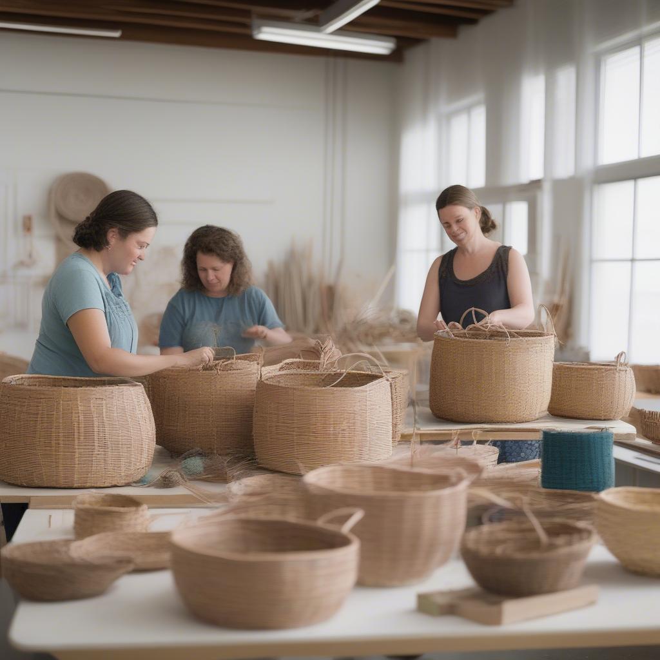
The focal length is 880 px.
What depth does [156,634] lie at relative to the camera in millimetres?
1263

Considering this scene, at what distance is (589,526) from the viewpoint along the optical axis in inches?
61.5

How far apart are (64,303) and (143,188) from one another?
16.1 feet

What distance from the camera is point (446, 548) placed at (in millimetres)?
1442

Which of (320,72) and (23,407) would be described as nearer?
(23,407)

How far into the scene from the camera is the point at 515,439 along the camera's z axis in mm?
2793

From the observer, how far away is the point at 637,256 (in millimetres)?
4652

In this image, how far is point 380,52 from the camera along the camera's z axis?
627 cm

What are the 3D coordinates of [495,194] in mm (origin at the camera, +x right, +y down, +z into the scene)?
(1119, -919, 5980)

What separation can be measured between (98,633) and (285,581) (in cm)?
28

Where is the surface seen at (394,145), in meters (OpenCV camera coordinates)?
(0.56, -1.60, 7.66)

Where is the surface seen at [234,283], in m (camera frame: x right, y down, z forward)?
(-0.39, -0.19, 3.59)

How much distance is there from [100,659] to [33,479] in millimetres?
907

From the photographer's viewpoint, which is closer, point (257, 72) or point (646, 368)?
point (646, 368)

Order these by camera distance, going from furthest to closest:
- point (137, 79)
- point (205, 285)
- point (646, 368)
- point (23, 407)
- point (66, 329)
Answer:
point (137, 79) → point (646, 368) → point (205, 285) → point (66, 329) → point (23, 407)

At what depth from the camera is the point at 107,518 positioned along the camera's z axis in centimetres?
170

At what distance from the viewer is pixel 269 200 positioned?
7.34 m

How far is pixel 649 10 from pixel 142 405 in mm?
3621

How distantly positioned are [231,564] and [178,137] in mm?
6219

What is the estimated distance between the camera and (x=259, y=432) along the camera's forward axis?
2193mm

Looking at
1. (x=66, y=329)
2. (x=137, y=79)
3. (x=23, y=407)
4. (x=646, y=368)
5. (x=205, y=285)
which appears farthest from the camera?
(x=137, y=79)

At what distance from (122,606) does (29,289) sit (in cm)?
589

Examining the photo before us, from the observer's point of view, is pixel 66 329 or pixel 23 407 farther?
pixel 66 329
